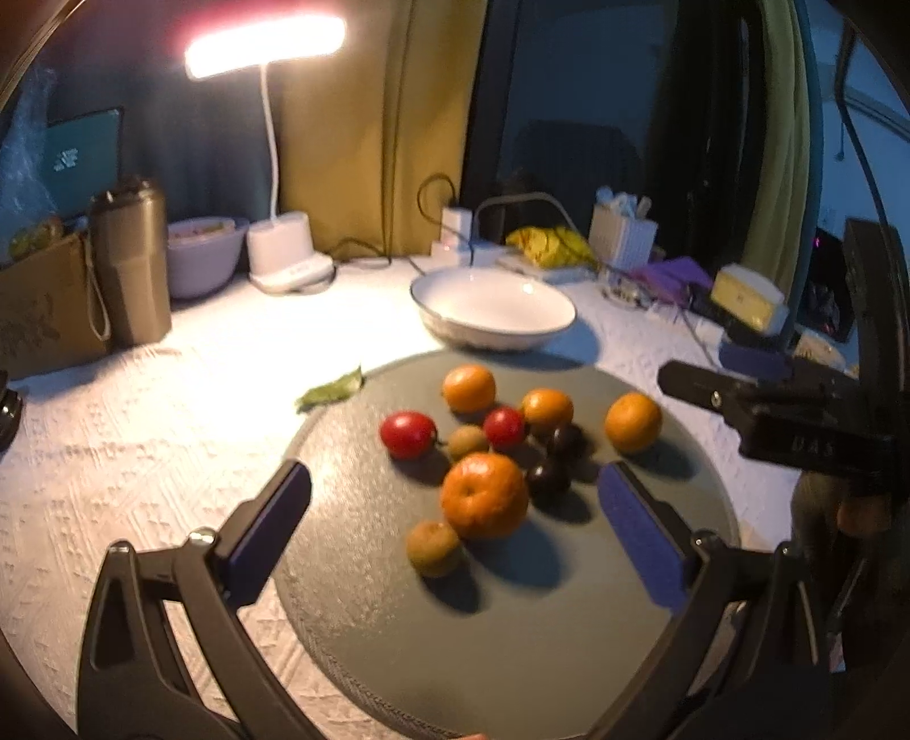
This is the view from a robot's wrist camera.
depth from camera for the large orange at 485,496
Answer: 151 mm
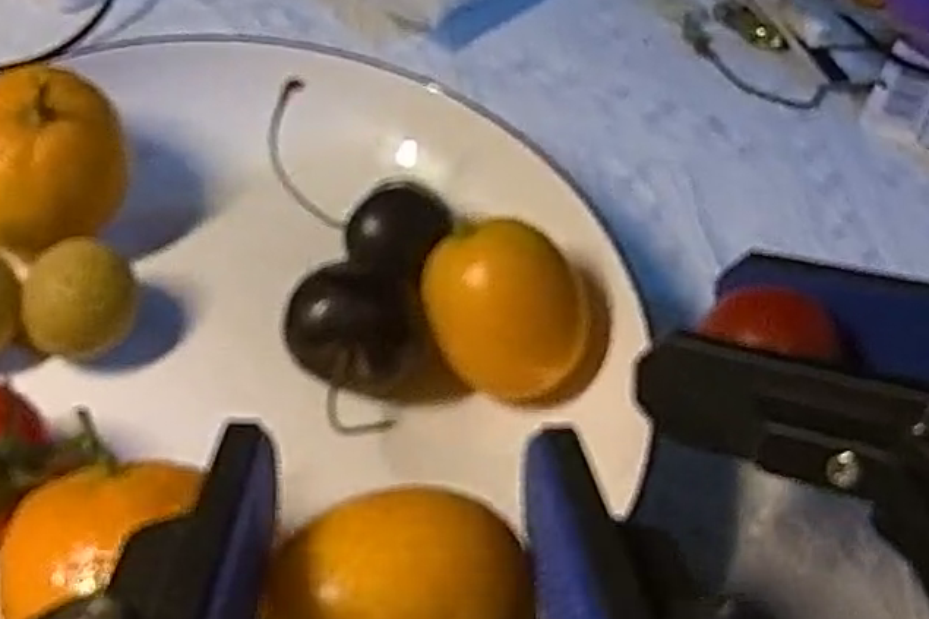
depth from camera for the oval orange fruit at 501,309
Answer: 169 mm
